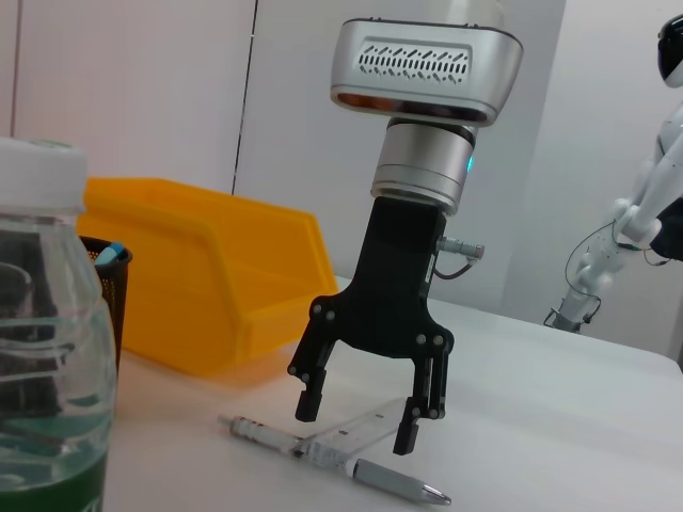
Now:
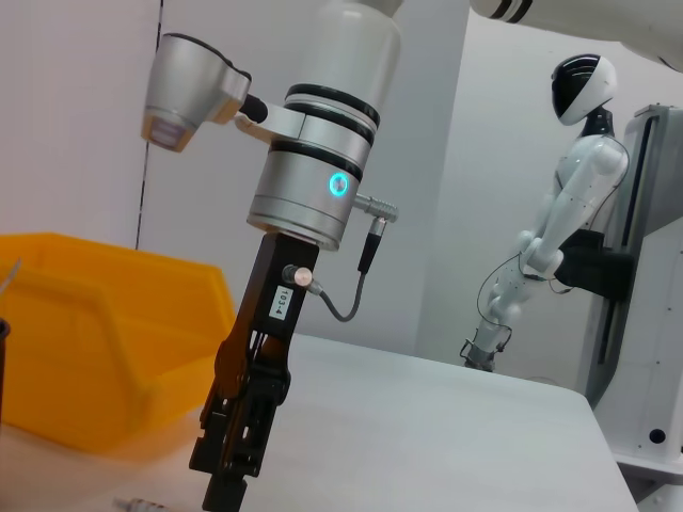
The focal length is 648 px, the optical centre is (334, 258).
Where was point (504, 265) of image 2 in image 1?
[595, 233]
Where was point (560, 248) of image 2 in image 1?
[659, 216]
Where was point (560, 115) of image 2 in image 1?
[666, 77]
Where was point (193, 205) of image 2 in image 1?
[286, 159]
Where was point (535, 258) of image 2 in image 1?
[630, 227]
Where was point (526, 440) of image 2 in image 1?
[612, 397]
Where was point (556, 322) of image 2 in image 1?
[649, 296]
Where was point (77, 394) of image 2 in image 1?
[186, 321]
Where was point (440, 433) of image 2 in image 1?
[523, 385]
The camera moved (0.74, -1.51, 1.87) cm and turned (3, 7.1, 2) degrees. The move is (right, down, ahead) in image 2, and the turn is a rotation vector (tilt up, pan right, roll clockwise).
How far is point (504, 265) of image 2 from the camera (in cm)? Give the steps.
Same point in image 1: (595, 233)
Lens distortion: small
Without the rotation = (595, 233) rotated by (-3, -7.1, -2) degrees = (505, 260)
Shift in y = 260 - 265 = -5 px, too small to triangulate
Depth by eye ≈ 207.9 cm
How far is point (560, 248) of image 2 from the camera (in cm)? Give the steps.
Same point in image 1: (659, 216)
Lens distortion: small
Without the rotation = (659, 216) rotated by (-3, -7.1, -2) degrees = (562, 242)
Shift in y = 242 - 248 = -6 px, too small to triangulate
Depth by eye ≈ 197.4 cm
